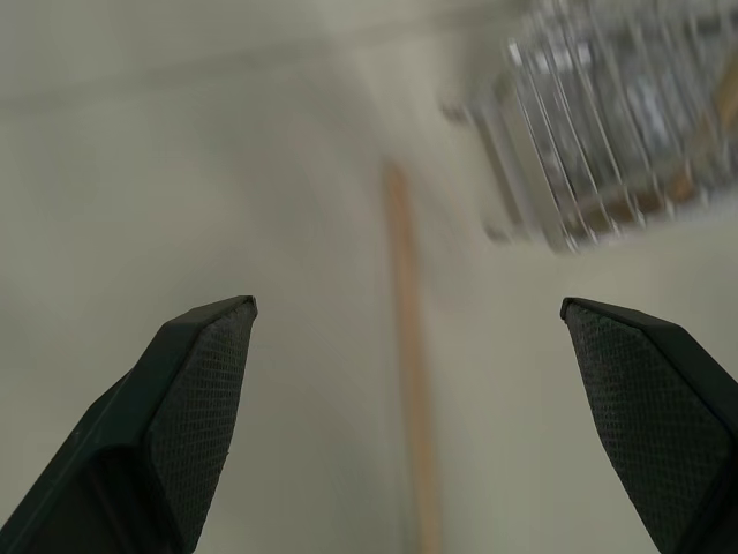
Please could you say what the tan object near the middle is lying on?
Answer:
The tan object is lying on a pale, flat surface.
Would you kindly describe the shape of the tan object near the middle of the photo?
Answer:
Long, thin and straight
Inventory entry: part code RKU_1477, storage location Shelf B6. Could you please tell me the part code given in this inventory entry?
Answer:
The part code is RKU_1477.
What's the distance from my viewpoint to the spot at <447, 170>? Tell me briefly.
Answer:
About 179 millimetres.
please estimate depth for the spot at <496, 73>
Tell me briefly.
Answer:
Roughly 188 millimetres.
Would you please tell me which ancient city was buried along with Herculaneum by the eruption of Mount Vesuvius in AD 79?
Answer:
The ancient city of Pompeii was buried by that eruption.
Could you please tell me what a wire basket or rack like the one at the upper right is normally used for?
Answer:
Holding or storing items
